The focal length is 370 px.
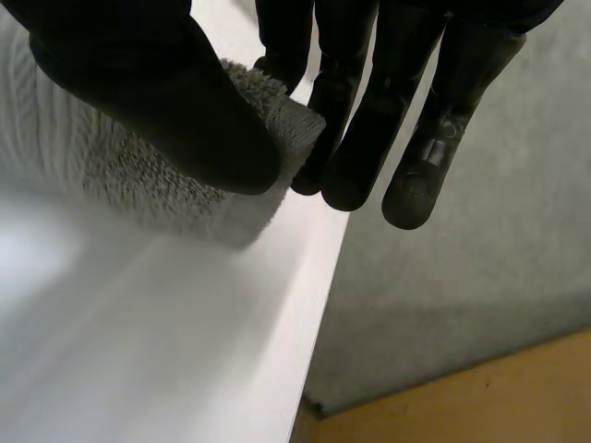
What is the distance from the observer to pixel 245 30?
53.2 centimetres

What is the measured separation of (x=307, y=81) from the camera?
589mm

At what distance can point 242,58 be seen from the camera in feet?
1.545
